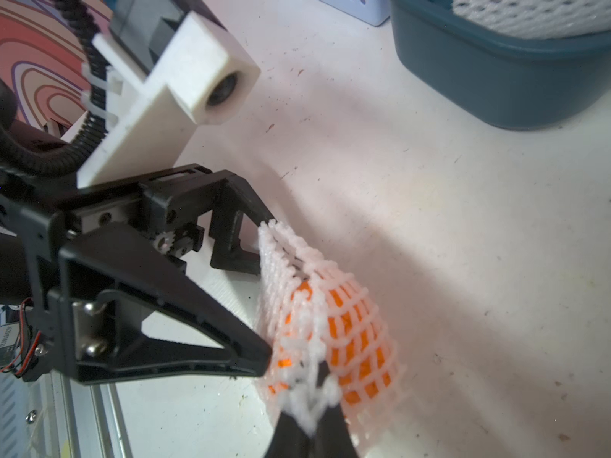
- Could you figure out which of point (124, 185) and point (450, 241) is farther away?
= point (450, 241)
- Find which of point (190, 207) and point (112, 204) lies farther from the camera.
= point (190, 207)
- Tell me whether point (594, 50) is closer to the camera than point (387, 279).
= Yes
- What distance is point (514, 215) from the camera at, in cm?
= 14.6
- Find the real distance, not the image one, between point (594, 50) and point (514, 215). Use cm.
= 7.5
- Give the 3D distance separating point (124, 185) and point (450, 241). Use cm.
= 17.9
